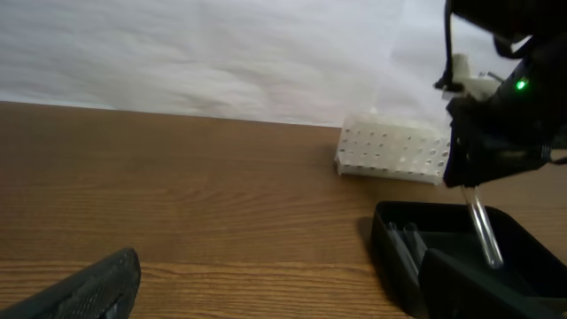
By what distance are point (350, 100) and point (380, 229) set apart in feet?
1.21

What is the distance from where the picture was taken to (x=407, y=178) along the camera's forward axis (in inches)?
19.66

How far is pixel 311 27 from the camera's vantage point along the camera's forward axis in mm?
549

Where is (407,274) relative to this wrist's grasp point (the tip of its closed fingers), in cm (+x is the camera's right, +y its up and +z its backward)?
(12.5, -7.4, -17.8)

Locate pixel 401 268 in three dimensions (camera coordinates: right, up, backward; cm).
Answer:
(12.3, -10.8, -28.5)

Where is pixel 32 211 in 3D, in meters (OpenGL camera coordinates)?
(-0.289, -0.060, -0.333)

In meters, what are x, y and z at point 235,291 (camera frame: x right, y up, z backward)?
(-0.042, -0.126, -0.275)

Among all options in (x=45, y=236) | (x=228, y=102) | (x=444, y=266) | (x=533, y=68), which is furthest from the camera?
(x=228, y=102)

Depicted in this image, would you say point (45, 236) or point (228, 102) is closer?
point (45, 236)

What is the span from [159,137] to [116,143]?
69 mm

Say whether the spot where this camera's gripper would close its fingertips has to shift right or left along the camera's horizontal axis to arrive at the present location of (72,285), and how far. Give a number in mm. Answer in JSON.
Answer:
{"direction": "left", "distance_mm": 50}

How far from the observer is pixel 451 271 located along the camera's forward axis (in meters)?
0.08

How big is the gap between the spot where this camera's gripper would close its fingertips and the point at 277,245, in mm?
243

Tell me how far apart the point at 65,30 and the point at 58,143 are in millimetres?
222

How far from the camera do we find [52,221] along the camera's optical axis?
323mm

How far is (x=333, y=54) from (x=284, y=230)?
38.9 centimetres

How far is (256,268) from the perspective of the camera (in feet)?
0.99

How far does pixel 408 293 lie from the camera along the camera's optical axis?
27.2cm

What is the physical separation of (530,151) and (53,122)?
0.69 m

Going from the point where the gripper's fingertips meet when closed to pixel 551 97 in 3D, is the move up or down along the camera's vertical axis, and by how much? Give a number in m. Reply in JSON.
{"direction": "up", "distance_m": 0.084}

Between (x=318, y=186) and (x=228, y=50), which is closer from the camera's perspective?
(x=318, y=186)

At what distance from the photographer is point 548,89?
0.22 meters

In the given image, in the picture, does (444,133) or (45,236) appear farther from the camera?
(444,133)

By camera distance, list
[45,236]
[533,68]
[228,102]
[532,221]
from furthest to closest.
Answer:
[228,102], [532,221], [45,236], [533,68]

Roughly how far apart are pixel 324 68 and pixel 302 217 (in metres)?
0.34

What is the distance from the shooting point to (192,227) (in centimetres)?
34.1

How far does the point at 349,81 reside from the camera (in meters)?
0.61
